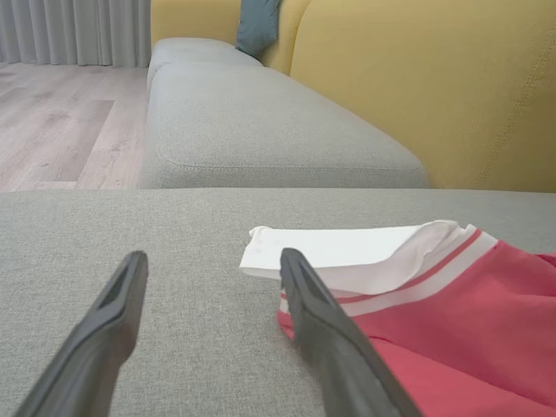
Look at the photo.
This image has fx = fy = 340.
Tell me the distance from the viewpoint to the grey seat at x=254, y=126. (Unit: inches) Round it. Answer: The camera is 28 in from the grey seat at x=254, y=126.
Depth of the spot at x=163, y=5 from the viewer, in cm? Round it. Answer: I'd estimate 246 cm.
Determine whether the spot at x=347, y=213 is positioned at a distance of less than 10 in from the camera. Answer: no
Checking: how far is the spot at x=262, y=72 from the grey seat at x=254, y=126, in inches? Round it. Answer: 28 in or so.
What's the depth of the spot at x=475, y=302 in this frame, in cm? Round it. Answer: Maybe 21 cm.
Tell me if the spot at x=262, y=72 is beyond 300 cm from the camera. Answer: no
